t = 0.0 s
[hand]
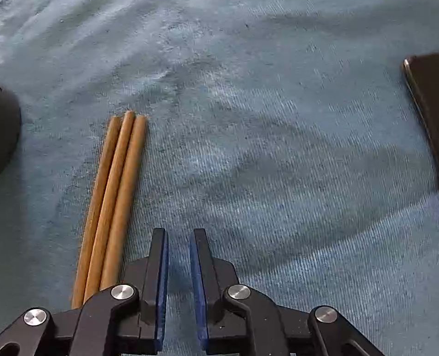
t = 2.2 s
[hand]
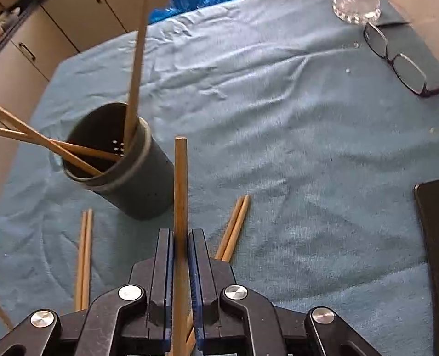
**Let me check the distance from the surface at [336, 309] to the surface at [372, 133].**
Approx. 17.3 cm

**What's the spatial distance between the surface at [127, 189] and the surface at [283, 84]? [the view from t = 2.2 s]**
Approx. 22.0 cm

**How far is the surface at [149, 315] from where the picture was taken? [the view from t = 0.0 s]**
Approx. 7.3 cm

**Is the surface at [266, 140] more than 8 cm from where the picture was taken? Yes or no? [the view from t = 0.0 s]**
Yes

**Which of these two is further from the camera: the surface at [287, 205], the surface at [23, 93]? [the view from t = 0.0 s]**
The surface at [23, 93]

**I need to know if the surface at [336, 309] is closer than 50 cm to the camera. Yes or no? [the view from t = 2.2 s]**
Yes

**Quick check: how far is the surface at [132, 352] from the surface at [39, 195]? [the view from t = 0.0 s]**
Approx. 12.1 cm

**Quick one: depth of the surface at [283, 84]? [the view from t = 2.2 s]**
Approx. 32.3 cm

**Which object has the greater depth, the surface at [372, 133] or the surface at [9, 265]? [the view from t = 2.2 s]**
The surface at [9, 265]

